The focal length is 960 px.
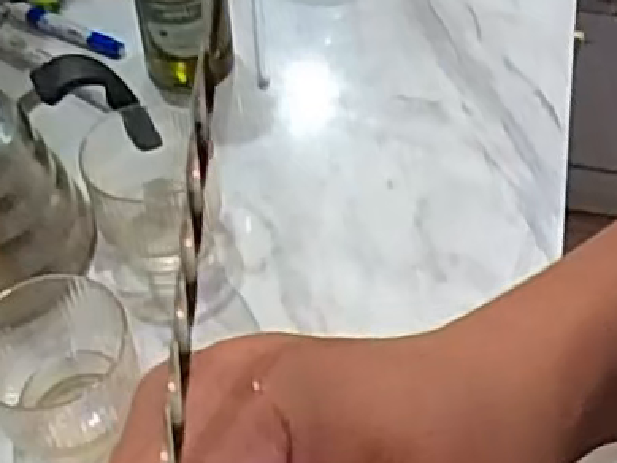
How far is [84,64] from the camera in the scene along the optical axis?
2.057ft

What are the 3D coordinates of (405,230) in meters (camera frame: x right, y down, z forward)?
(0.071, -0.001, 0.701)

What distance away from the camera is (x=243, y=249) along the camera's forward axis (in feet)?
2.27

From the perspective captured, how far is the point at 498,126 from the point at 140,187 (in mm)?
281

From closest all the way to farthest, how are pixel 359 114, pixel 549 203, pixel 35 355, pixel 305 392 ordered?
pixel 305 392, pixel 35 355, pixel 549 203, pixel 359 114

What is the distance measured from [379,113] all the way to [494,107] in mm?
93

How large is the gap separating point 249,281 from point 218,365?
0.49 metres

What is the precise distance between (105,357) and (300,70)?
0.30 meters

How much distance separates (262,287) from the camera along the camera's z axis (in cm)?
67.6

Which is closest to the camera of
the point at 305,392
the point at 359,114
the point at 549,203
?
the point at 305,392

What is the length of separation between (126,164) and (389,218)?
19.2 cm

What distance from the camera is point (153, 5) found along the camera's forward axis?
716 mm

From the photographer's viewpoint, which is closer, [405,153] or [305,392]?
[305,392]

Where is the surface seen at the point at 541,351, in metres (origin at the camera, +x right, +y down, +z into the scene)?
(0.056, 0.029, 0.231)

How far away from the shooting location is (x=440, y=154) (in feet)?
2.42

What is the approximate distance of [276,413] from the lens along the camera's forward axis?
18.1cm

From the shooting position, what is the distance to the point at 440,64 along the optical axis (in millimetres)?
787

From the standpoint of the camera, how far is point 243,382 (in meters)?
0.18

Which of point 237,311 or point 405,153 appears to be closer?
point 237,311

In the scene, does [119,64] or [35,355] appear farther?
[119,64]

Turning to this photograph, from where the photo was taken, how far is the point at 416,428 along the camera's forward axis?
194 millimetres

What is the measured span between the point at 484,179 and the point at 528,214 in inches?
1.77

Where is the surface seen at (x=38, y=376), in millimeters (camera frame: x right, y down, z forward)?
(-164, 88, 619)
